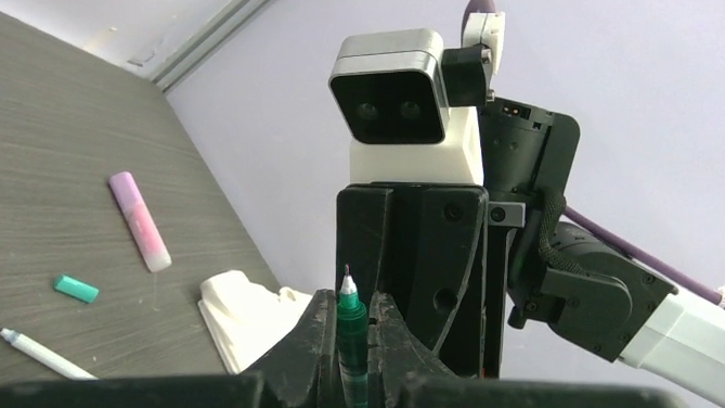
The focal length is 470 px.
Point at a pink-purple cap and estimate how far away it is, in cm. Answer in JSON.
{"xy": [127, 193], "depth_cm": 48.6}
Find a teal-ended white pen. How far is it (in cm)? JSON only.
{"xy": [15, 339], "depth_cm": 30.4}
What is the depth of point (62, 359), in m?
0.322
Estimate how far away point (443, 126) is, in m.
0.185
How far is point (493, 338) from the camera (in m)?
0.203
